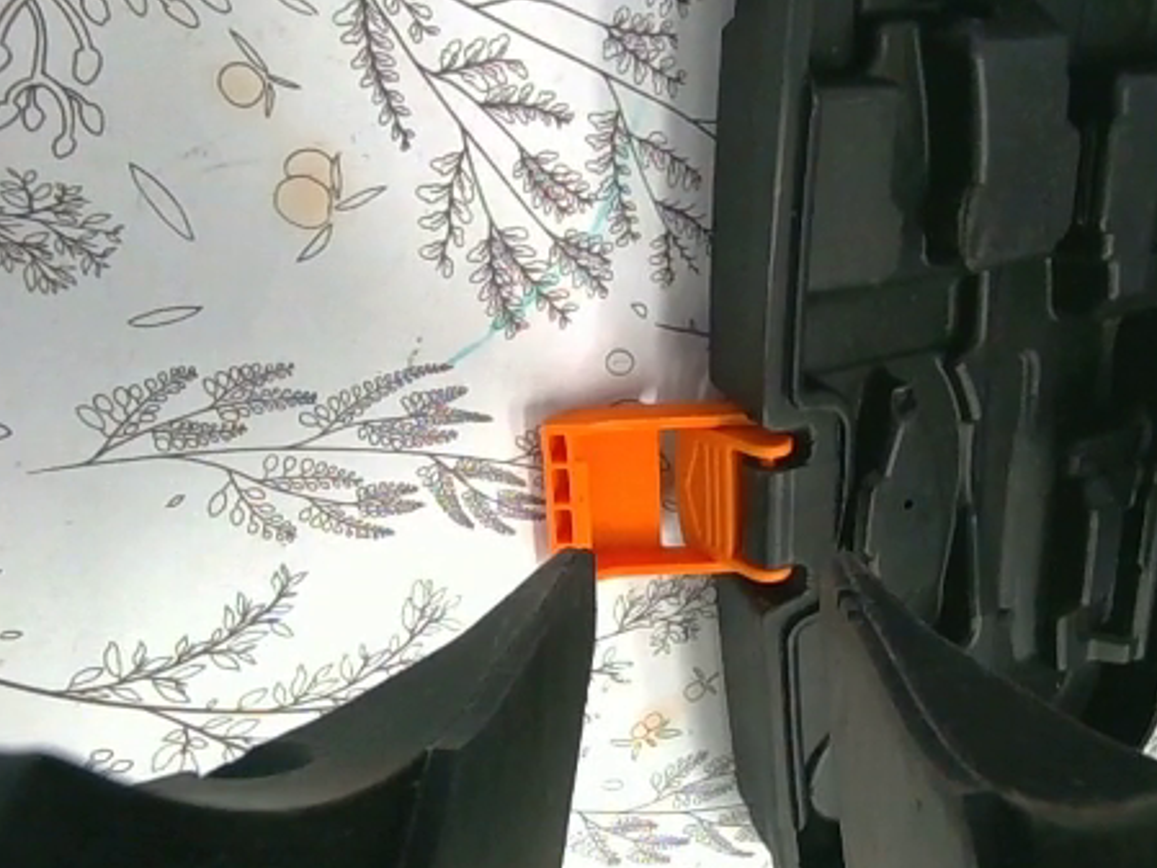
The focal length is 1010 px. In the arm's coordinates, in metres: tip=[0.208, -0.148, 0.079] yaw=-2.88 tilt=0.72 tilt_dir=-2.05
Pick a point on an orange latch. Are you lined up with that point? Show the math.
Orange latch: pixel (604, 506)
Going straight down, the gripper lands at: (547, 440)
Error right in the image ≈ 0.010 m
Error up in the image ≈ -0.016 m
Image right, in the arm's axes = (cos(yaw), sin(yaw)) = (cos(-2.88), sin(-2.88)) = (-0.966, -0.259)
Image up, in the arm's axes = (-sin(yaw), cos(yaw)) = (0.259, -0.966)
Move = error right × image right + error up × image up = 0.010 × (-0.966, -0.259) + (-0.016) × (0.259, -0.966) = (-0.014, 0.013) m
Goal = tip + move = (0.208, -0.148) + (-0.014, 0.013) = (0.194, -0.135) m
Length of the move = √((-0.014)² + 0.013²) = 0.019 m
Lined up (within 0.02 m)? 0.019 < 0.02, so yes
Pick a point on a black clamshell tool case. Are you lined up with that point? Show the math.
Black clamshell tool case: pixel (1129, 186)
Going straight down, the gripper lands at: (547, 440)
Error right in the image ≈ 0.138 m
Error up in the image ≈ 0.044 m
Image right, in the arm's axes = (cos(yaw), sin(yaw)) = (cos(-2.88), sin(-2.88)) = (-0.966, -0.259)
Image up, in the arm's axes = (-sin(yaw), cos(yaw)) = (0.259, -0.966)
Move = error right × image right + error up × image up = 0.138 × (-0.966, -0.259) + 0.044 × (0.259, -0.966) = (-0.122, -0.078) m
Goal = tip + move = (0.208, -0.148) + (-0.122, -0.078) = (0.086, -0.226) m
Length of the move = √((-0.122)² + (-0.078)²) = 0.145 m
Lined up (within 0.02 m)? 0.145 ≥ 0.02, so no
